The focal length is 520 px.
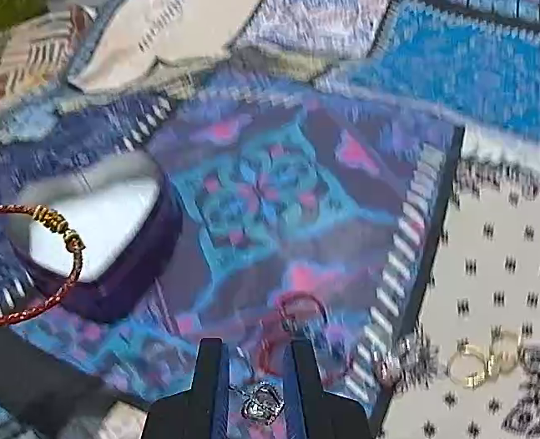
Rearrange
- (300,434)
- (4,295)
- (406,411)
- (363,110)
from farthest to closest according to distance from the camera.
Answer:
1. (363,110)
2. (4,295)
3. (406,411)
4. (300,434)

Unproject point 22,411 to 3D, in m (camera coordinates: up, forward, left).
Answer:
(-0.092, 0.216, 0.119)

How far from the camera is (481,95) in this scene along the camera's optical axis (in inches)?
18.22

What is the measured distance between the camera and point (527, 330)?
23.3 cm

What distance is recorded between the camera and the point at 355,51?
55.7 centimetres

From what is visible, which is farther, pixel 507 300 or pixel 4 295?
pixel 4 295

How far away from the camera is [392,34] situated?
22.43 inches

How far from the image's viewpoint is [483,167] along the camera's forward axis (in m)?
0.297

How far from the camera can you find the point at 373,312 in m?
0.252

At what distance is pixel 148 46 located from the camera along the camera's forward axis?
59.6cm

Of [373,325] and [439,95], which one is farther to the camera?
[439,95]

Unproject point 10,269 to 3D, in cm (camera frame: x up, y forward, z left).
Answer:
(-3.2, 29.7, 16.4)

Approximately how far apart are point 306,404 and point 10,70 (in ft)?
3.696

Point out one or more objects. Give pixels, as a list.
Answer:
- small silver ring (261,401)
- red braided bracelet (13,263)

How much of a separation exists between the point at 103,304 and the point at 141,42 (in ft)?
1.445

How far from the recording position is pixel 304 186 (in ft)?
0.959

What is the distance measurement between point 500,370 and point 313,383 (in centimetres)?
16.3
